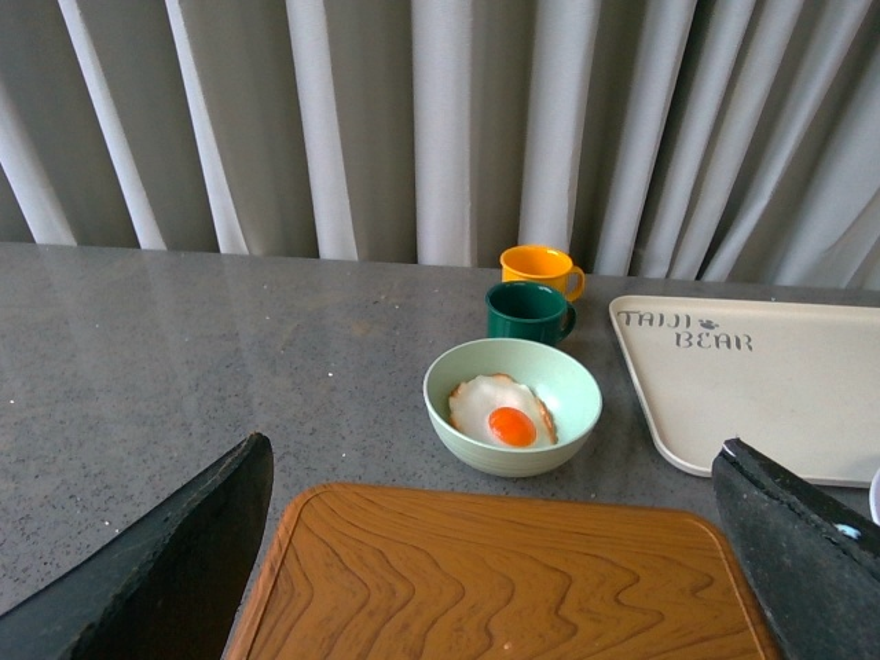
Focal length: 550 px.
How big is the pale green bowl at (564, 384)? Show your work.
Physical size ≈ 12.3 cm
Opposite edges: (428, 407), (601, 407)
Size in pixels = 601 - 428 = 173 px
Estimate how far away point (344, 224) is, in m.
0.682
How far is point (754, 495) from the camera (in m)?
0.088
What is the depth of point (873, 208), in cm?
59.9
